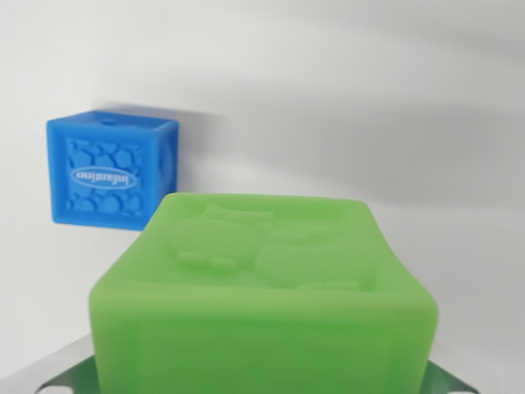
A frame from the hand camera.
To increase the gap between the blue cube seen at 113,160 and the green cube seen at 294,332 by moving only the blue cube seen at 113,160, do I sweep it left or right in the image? left
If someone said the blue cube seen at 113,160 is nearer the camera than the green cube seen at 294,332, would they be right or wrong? wrong
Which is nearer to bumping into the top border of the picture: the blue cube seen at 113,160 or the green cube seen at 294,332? the blue cube
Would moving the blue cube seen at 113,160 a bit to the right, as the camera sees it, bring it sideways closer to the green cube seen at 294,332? yes
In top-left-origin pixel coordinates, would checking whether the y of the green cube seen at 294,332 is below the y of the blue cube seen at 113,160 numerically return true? no
